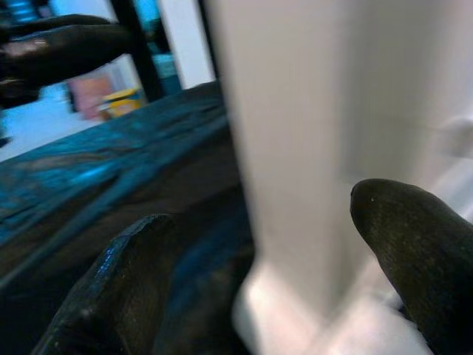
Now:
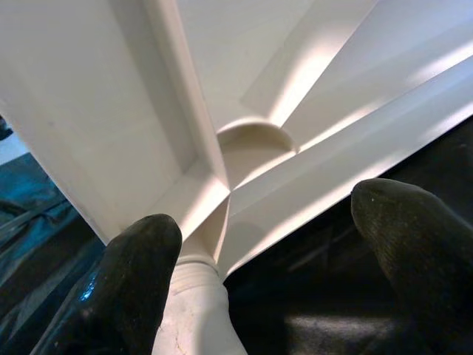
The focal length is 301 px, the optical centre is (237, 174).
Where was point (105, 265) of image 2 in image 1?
on the gripper
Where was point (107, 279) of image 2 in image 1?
on the gripper
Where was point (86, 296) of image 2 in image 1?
on the gripper
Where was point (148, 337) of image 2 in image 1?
on the gripper
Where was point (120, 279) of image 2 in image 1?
on the gripper
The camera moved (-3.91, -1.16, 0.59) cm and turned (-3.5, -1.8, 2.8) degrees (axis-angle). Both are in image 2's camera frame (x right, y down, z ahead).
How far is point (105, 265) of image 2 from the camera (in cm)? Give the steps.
Match in image 1: it moves with the camera, so can't triangulate
Estimated depth ≈ 6.8 cm
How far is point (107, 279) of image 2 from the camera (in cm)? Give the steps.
Match in image 1: it moves with the camera, so can't triangulate
Estimated depth ≈ 6.3 cm
